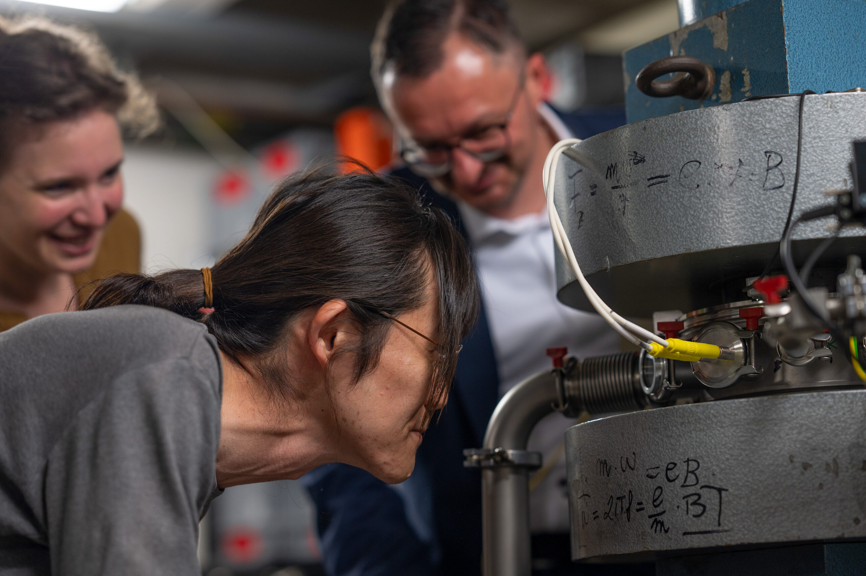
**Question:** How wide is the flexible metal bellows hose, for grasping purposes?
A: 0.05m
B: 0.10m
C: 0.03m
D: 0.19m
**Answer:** A

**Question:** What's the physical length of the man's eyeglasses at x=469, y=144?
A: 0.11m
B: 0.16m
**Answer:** B

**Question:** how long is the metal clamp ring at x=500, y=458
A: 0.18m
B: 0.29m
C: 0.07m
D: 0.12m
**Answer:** C

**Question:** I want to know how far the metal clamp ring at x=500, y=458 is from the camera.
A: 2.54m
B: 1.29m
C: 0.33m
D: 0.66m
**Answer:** B

